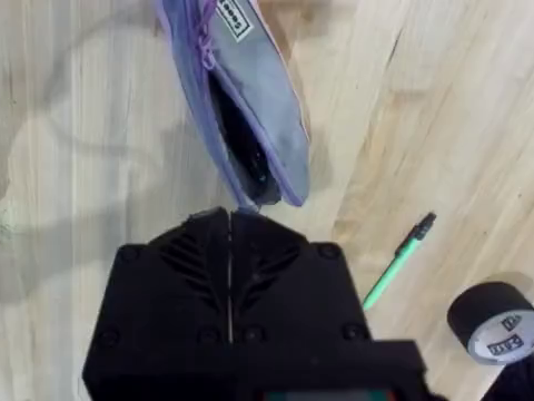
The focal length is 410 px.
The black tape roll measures eleven centimetres across.
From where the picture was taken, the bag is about twenty-eight centimetres away.
